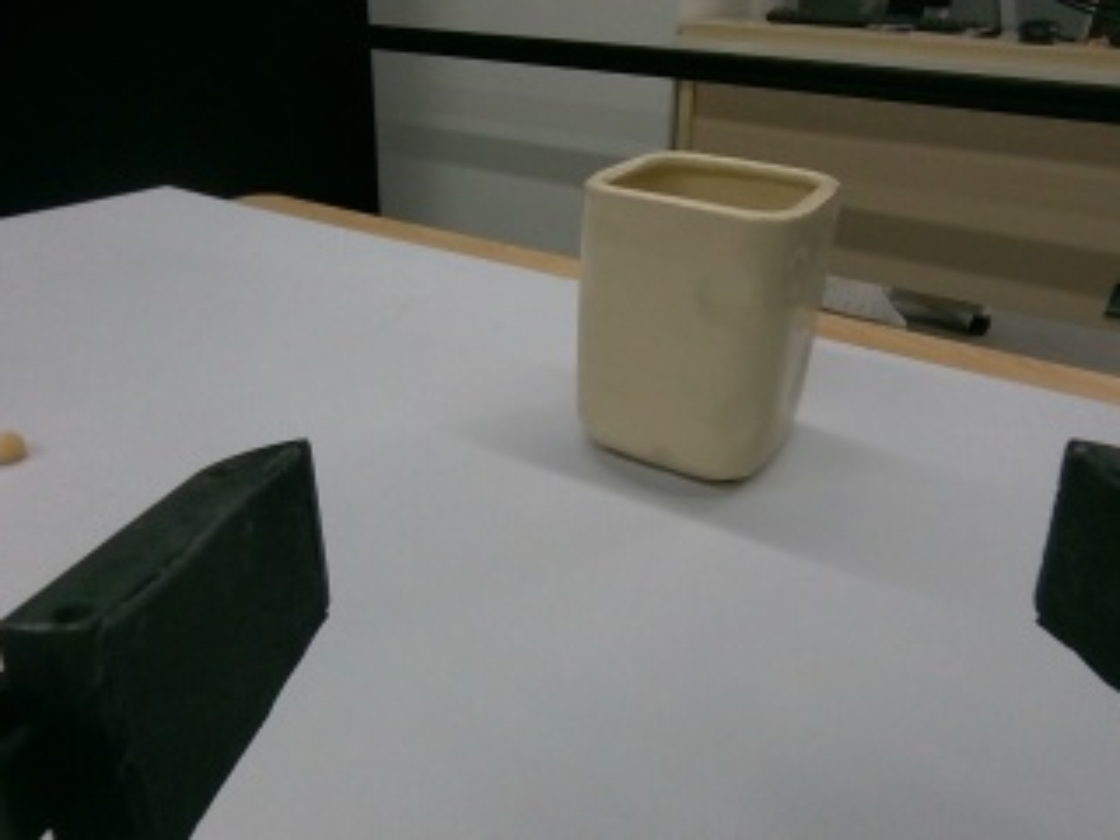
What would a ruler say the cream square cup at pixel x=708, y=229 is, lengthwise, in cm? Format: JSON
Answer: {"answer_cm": 12.9}
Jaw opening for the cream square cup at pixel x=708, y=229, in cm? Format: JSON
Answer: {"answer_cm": 8.9}
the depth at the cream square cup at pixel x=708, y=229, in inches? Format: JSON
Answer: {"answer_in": 9.7}
